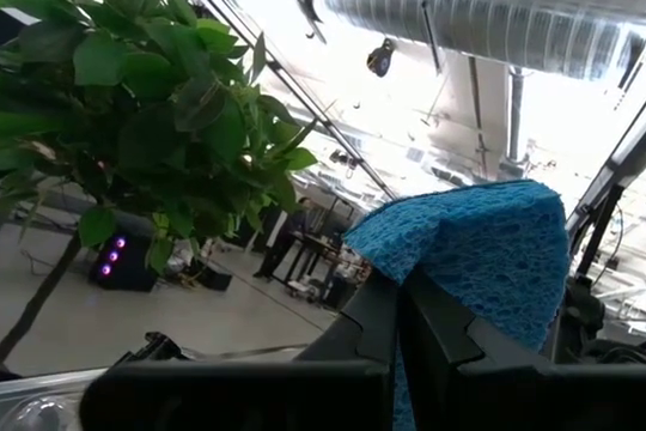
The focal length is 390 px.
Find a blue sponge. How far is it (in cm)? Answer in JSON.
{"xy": [481, 232], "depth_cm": 10.6}
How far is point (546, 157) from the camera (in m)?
3.34
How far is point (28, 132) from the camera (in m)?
0.23
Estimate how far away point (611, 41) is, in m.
1.86
